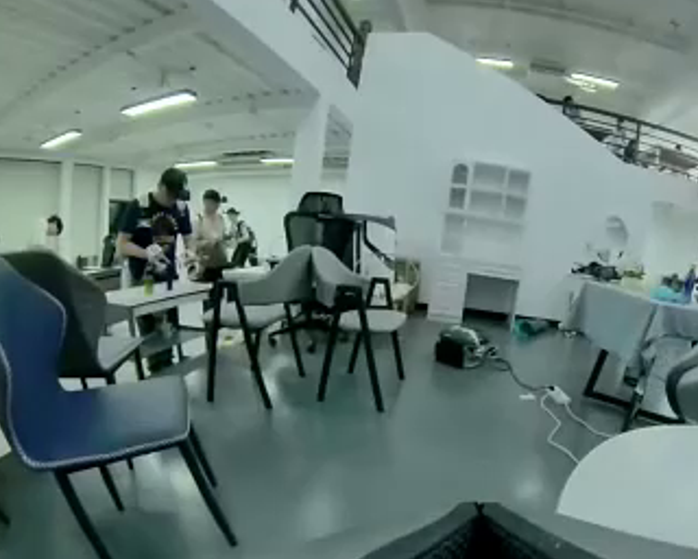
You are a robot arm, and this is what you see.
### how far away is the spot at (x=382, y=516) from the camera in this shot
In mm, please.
The depth is 997 mm.

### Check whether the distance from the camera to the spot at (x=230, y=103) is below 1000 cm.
Yes

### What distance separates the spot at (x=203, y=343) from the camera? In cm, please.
The camera is 304 cm from the spot at (x=203, y=343).

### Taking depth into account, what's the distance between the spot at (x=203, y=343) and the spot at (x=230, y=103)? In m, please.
My estimate is 3.69 m.

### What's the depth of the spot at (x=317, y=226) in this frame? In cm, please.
Somewhere near 275 cm.

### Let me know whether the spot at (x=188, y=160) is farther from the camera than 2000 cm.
No

